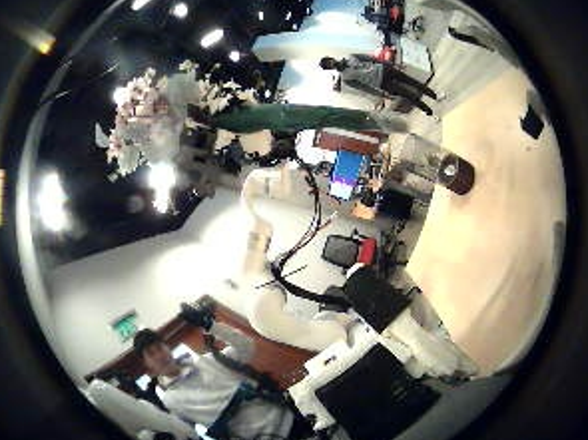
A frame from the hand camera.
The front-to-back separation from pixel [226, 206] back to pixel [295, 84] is 0.82 meters.
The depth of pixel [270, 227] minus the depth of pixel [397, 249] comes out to -1.51 meters.
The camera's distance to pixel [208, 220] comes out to 2.34 meters.
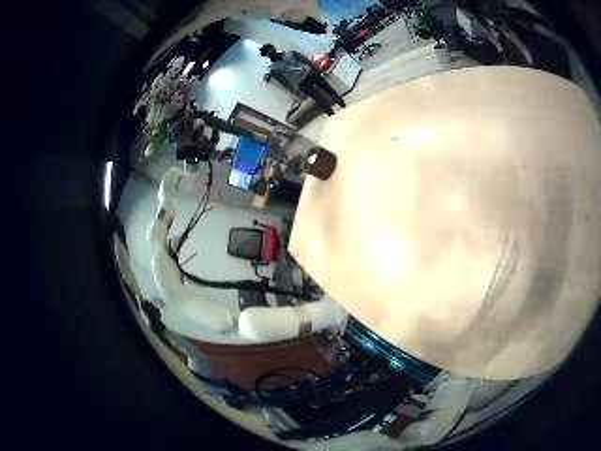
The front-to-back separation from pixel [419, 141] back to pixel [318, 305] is 0.07 meters.
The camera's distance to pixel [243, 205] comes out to 1.92 meters.
